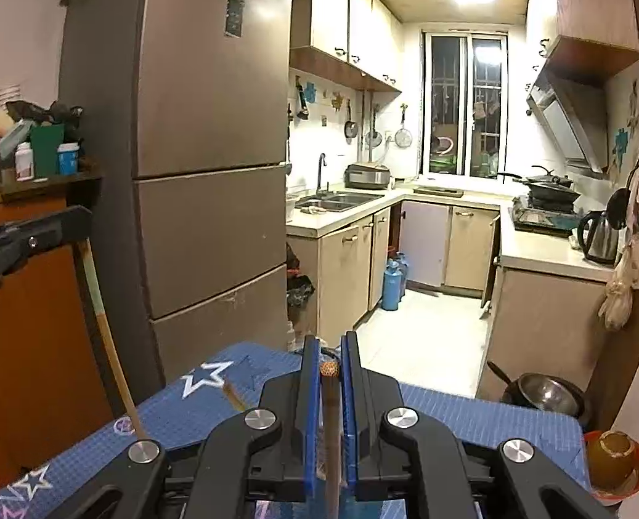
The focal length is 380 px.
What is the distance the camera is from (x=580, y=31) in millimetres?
964

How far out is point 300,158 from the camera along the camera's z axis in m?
2.461

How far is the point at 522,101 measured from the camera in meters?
2.677

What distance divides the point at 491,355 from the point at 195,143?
4.515ft

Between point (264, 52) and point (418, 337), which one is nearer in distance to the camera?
point (264, 52)

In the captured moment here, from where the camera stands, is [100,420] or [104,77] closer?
[104,77]

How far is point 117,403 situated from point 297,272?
0.994 meters

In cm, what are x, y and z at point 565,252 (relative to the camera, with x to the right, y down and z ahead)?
(104.9, -2.2, 138.1)

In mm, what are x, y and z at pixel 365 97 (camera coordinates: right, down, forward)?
(407, -1437, 3148)

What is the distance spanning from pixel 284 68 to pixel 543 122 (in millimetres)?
2481

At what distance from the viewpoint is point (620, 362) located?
1.035 m

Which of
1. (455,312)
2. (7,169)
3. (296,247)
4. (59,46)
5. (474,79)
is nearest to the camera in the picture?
(7,169)

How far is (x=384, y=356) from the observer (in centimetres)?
213.3

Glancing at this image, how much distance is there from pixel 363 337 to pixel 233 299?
139.9 centimetres

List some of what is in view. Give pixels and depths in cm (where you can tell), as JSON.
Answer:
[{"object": "bowl", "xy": [616, 460], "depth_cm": 80.8}, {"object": "holder", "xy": [360, 518], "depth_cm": 35.8}, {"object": "orange cabinet", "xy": [21, 349], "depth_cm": 74.5}, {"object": "tall fridge", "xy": [206, 170], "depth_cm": 93.2}, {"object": "wok", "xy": [545, 392], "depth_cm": 127.2}, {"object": "blue star-patterned cloth", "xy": [453, 417]}]

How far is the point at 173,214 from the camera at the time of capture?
86.9cm

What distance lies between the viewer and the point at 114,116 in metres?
0.789

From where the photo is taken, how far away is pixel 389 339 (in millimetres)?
2315
